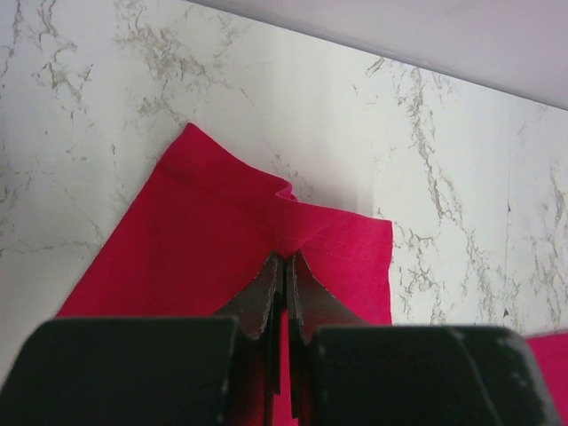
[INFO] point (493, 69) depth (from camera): 23.8 cm.
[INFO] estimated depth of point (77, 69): 15.1 cm.
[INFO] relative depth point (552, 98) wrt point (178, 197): 11.7 cm.
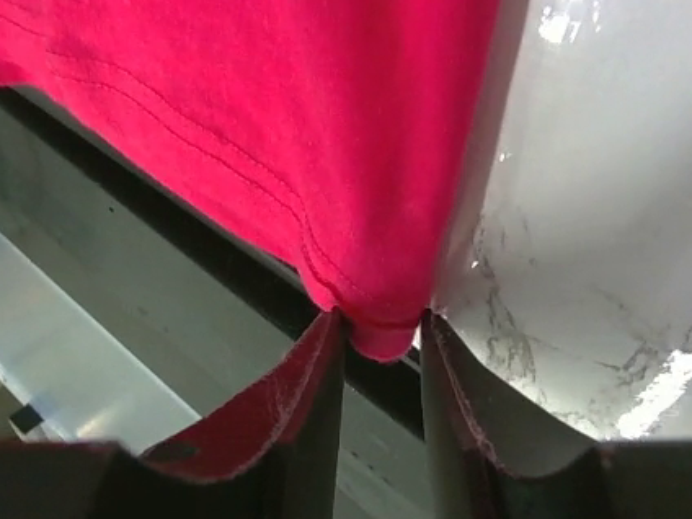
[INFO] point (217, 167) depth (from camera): 16.7 cm.
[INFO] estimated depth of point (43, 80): 21.0 cm.
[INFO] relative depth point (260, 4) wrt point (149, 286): -14.1 cm.
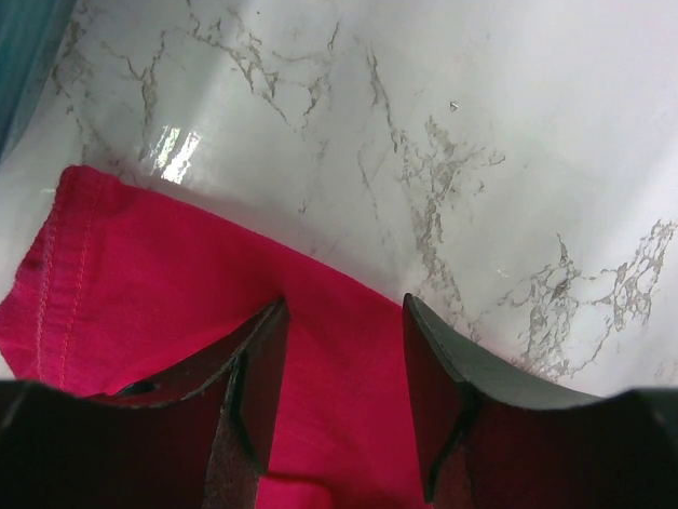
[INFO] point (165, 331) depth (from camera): 14.4 cm.
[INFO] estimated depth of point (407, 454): 17.5 cm.
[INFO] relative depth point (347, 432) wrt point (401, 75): 2.9 cm.
